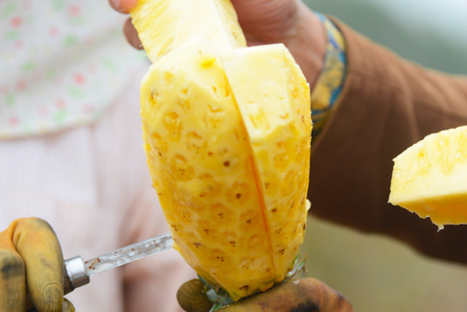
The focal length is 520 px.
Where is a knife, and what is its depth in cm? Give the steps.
Position in the image: (106, 263)
Opposite edges: (26, 296), (172, 236)
Span in pixels = √((172 - 26)² + (296 - 236)²) = 158 px
Real span ≈ 9.5 cm
Depth = focal length × real span / span in pixels = 520 × 9.5 / 158 = 31.3 cm
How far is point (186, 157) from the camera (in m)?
0.26
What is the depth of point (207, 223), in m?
0.28
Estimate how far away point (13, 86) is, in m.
0.46
